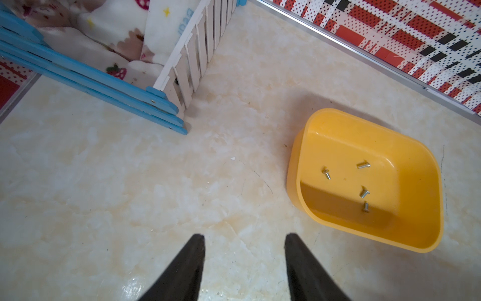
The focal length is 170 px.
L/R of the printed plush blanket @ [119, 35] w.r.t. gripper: Left
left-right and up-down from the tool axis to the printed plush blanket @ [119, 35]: 185 mm to the left, then 115 mm up
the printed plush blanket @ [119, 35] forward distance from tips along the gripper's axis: 234 mm
